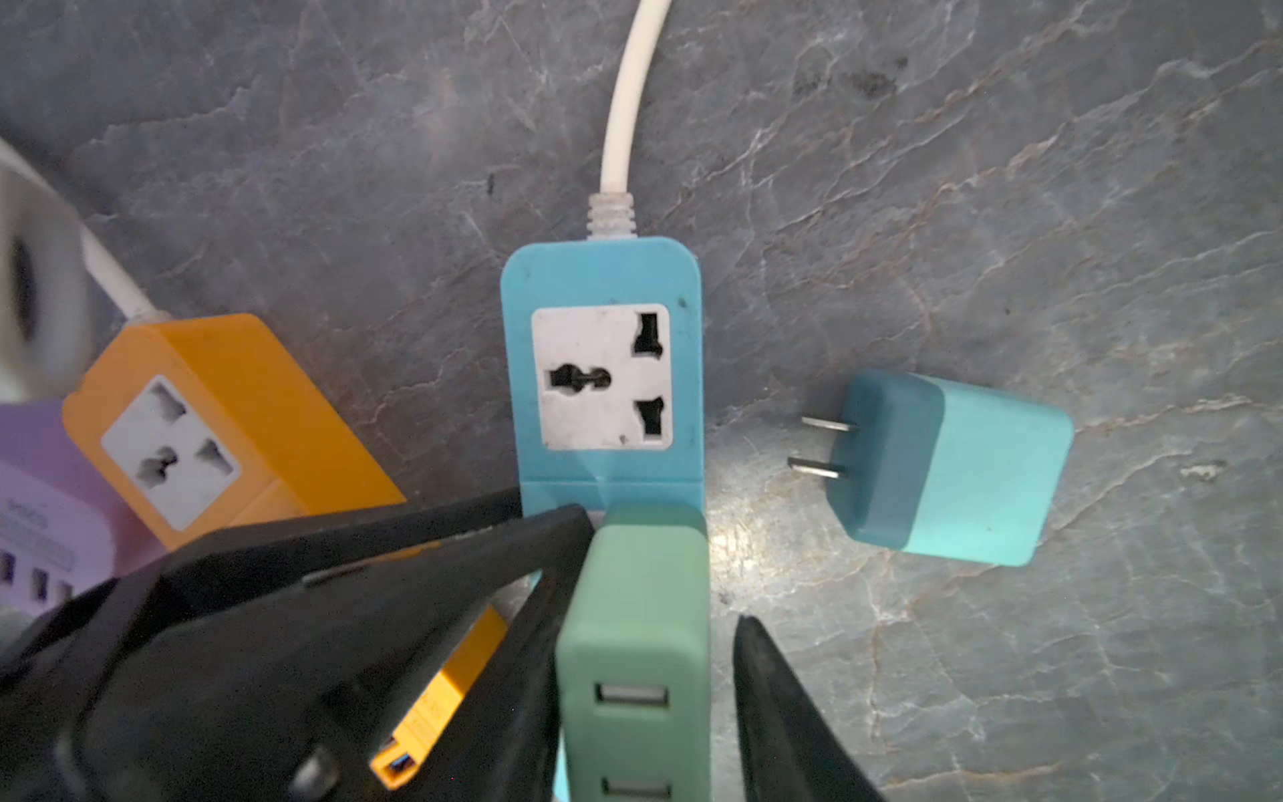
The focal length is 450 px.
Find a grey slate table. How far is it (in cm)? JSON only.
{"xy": [973, 174], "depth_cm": 12.1}
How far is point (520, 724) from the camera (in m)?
0.066
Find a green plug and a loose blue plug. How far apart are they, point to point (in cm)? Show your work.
Green plug: pixel (639, 590), depth: about 8.2 cm
Loose blue plug: pixel (973, 472), depth: about 10.9 cm
Difference across the image: about 8.2 cm
Depth difference = 10.9 - 8.2 = 2.7 cm
Total distance = sqrt(difference across the image^2 + depth difference^2) = sqrt(8.2^2 + 2.7^2) = 8.6 cm
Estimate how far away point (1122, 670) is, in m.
0.143
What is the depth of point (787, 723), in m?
0.065
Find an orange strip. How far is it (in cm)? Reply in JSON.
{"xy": [229, 416], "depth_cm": 12.7}
